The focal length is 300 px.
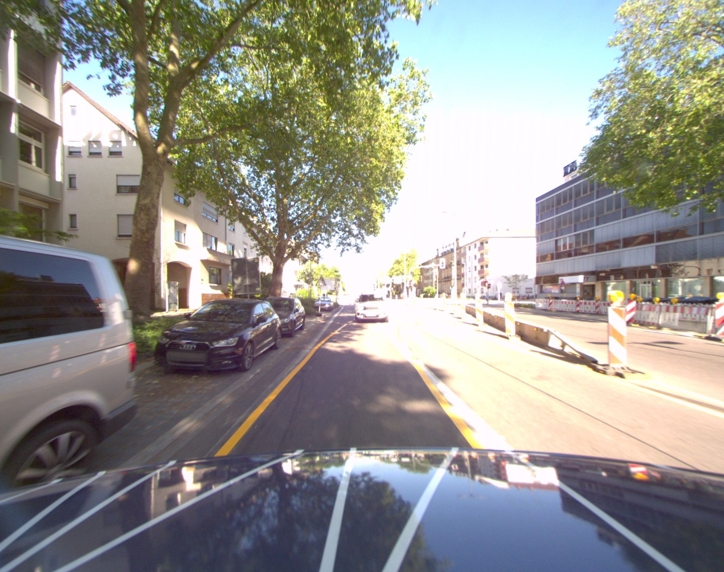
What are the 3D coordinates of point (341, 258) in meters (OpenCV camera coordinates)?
(-1.87, -2.40, 26.39)

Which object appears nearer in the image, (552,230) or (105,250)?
(105,250)

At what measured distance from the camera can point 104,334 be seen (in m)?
2.48

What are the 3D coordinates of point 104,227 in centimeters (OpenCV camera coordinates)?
(-1885, -426, 2163)

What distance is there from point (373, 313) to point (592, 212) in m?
37.3

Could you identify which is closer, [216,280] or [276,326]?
[276,326]

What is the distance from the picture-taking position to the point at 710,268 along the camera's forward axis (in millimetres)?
26135

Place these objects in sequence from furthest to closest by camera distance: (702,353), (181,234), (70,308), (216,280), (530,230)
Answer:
(530,230)
(216,280)
(181,234)
(702,353)
(70,308)

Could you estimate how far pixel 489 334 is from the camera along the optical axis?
37.9ft

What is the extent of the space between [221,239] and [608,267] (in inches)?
1732

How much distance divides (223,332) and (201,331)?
1.34ft

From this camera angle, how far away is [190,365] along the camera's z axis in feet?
16.6

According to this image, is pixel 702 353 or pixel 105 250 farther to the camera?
pixel 105 250

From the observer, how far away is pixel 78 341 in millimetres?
2293

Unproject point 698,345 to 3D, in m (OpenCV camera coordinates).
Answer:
(9.97, 1.79, 9.17)

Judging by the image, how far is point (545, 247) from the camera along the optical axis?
47759 mm

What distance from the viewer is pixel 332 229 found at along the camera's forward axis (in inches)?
1062

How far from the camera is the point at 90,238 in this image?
21565 millimetres

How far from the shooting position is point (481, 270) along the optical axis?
2810 inches

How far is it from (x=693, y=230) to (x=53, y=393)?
4084 centimetres

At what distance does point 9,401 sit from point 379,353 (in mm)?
7250

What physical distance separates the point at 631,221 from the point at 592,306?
15780 millimetres

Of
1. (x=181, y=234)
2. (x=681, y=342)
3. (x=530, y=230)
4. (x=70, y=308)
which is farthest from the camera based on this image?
(x=530, y=230)
